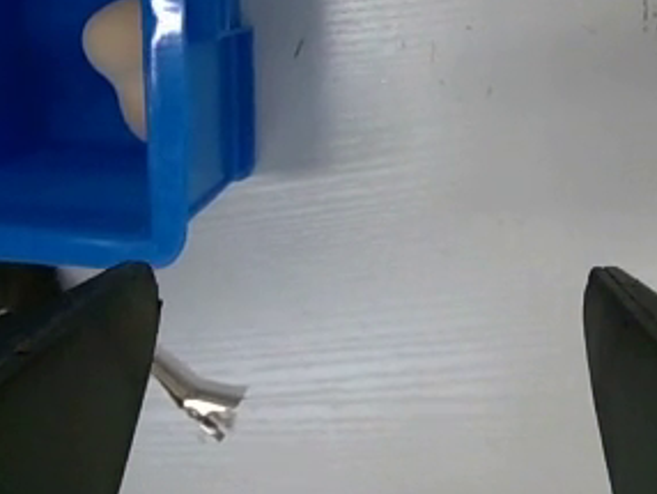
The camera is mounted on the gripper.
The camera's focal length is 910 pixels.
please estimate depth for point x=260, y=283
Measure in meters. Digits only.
0.341

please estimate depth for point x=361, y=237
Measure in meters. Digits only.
0.326

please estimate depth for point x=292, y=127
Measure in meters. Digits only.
0.318

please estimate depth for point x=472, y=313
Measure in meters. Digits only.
0.326

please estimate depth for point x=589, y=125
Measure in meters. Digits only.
0.294

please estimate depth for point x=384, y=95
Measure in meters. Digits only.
0.306

